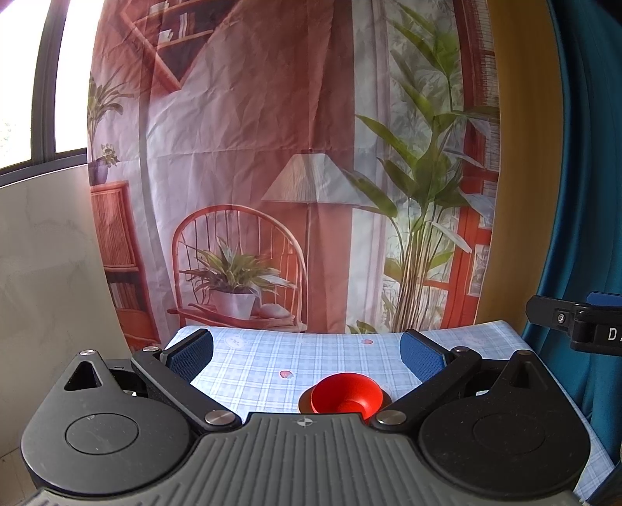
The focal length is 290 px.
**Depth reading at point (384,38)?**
21 inches.

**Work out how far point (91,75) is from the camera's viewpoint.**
25 inches.

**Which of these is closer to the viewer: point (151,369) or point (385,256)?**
Point (151,369).

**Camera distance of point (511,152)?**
24 inches.

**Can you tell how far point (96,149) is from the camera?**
29 inches.

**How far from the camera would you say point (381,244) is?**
29 inches.

